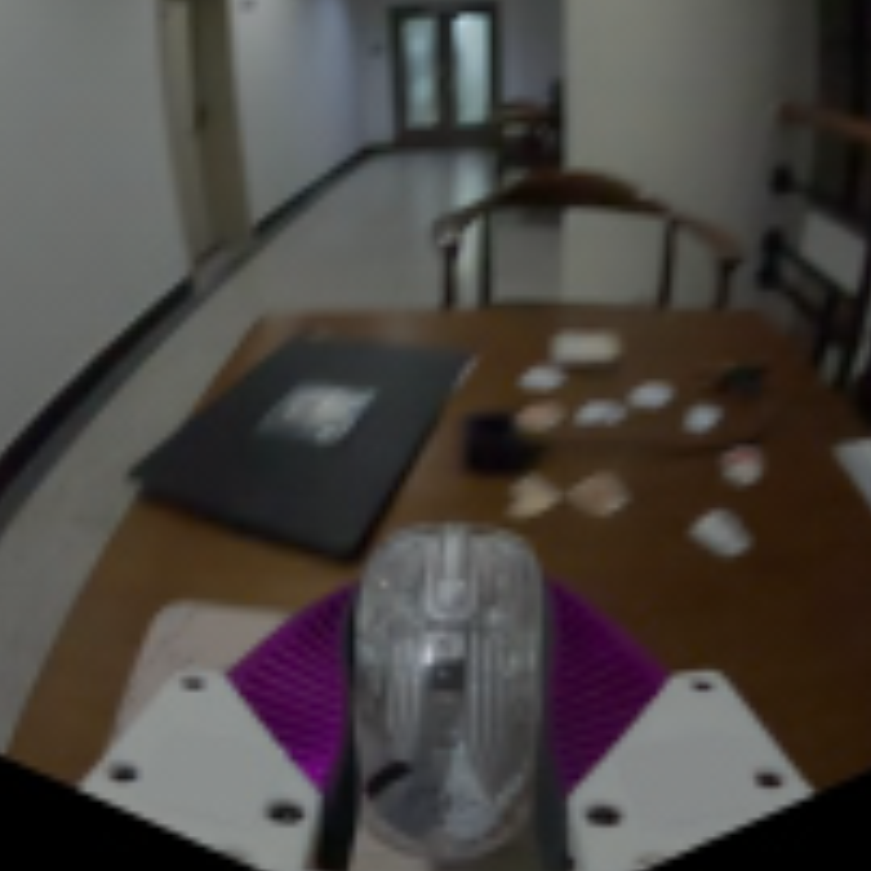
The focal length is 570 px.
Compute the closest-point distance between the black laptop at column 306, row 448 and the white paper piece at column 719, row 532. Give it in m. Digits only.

0.229

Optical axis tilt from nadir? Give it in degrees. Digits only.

53

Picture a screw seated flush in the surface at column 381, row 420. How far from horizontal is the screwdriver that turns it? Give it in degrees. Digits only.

87

